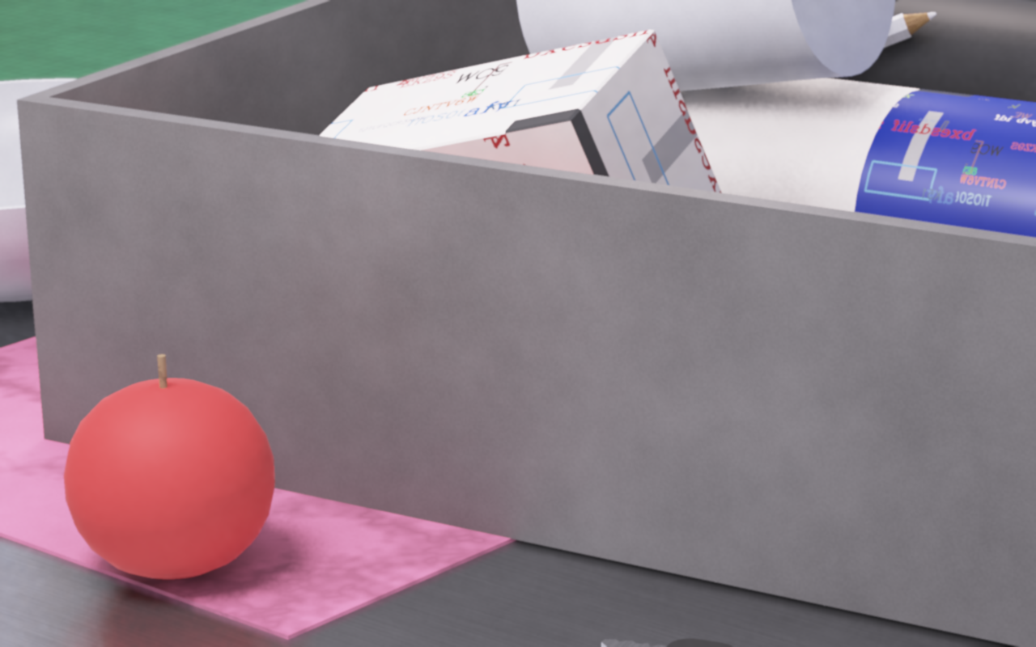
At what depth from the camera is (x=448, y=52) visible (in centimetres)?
131.4

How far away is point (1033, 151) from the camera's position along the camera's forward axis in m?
1.152

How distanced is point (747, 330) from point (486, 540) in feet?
0.403

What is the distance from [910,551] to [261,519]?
0.197 metres

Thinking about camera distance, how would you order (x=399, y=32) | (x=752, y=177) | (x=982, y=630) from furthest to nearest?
(x=399, y=32) → (x=752, y=177) → (x=982, y=630)

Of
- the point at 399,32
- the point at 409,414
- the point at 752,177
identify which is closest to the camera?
the point at 409,414

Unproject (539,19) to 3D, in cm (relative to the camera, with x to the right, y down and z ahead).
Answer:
(0.8, -11.0, 121.2)

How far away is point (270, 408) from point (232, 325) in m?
0.029

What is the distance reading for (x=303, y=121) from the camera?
4.069ft

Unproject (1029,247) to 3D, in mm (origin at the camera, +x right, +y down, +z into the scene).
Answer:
(140, -21, 923)

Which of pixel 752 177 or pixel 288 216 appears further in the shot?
pixel 752 177

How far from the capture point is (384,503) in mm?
1077

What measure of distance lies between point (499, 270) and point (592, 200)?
0.142 feet

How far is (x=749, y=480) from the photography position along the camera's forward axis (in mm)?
996

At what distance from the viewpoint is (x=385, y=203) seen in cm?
104.2

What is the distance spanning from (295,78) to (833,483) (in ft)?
1.098

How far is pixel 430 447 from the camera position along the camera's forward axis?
1060 mm

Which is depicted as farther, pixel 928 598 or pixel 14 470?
pixel 14 470

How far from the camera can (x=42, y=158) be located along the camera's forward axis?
111.6cm

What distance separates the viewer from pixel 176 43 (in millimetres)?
4754

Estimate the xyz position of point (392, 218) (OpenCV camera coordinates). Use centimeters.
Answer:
(-3.9, -3.2, 104.2)

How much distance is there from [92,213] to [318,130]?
15.7 centimetres
